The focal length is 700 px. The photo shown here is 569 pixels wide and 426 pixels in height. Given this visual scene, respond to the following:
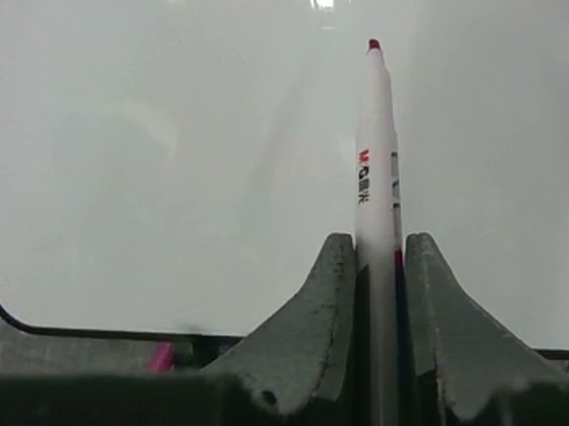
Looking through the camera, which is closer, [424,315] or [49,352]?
[424,315]

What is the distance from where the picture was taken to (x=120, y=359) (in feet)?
1.448

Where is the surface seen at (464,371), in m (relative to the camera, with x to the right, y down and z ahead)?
(0.020, 0.018, 0.077)

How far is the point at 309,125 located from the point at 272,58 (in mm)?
34

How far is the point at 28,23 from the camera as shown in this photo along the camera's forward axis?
0.341m

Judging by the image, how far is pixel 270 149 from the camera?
327 mm

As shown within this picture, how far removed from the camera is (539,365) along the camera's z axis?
7.9 centimetres

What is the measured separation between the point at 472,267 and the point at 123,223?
0.593 ft

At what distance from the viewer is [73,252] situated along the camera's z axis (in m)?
0.400

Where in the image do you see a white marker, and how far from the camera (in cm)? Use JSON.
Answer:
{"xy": [374, 160], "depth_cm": 15.6}

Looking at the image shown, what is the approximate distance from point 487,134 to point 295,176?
0.304 feet

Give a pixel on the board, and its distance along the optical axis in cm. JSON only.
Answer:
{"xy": [113, 55], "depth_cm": 33.2}

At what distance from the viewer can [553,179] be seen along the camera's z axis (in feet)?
0.937

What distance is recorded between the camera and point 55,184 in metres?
0.382

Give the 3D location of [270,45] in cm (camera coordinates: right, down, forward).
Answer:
(-0.5, -7.3, 30.3)

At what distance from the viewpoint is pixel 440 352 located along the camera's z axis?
85mm

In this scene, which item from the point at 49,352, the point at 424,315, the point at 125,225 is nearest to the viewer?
the point at 424,315

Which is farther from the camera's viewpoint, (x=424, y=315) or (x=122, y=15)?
(x=122, y=15)
